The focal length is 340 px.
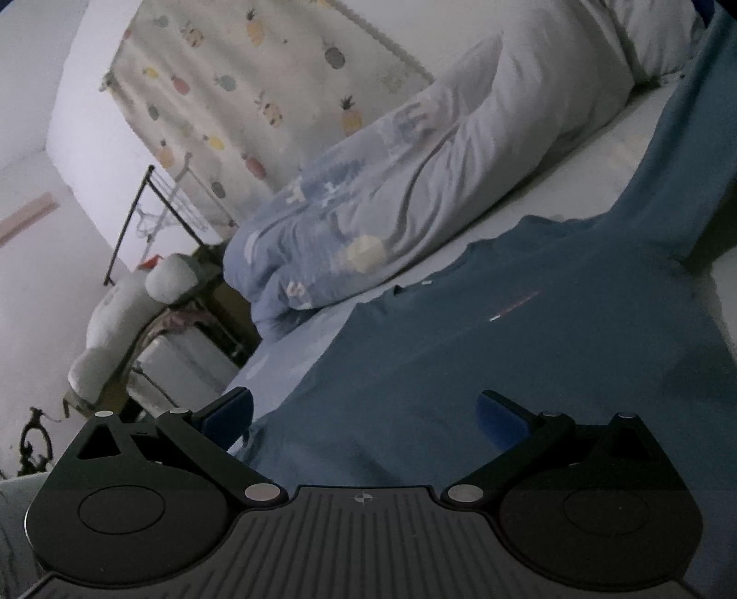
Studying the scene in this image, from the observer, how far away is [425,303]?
0.42 m

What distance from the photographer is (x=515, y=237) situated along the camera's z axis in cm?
37.8

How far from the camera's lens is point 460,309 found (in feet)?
1.15

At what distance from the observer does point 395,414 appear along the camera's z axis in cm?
28.9

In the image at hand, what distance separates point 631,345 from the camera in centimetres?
15.7

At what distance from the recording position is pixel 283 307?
32.17 inches

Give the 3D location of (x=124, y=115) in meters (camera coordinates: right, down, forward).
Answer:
(-1.263, -0.999, 1.219)

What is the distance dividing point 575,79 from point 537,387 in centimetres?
52.5

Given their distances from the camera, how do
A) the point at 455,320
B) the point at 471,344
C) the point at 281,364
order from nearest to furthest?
the point at 471,344 < the point at 455,320 < the point at 281,364

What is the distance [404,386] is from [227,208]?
4.563 feet

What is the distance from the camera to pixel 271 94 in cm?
107.2

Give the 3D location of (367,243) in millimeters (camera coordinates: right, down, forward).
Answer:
(-5, -121, 614)

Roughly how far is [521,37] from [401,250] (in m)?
0.45

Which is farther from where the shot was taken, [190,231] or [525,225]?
[190,231]

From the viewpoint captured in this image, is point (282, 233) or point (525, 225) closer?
point (525, 225)

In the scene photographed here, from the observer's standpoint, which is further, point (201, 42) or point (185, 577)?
point (201, 42)

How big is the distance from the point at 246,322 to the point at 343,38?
1.18 meters

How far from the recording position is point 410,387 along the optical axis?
307 millimetres

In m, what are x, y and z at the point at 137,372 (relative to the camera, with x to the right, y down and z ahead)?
(-0.833, 0.222, 1.021)

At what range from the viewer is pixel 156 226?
62.64 inches

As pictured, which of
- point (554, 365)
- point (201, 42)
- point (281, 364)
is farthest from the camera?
point (201, 42)

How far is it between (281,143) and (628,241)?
49.65 inches

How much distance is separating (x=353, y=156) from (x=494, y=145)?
40.7 cm
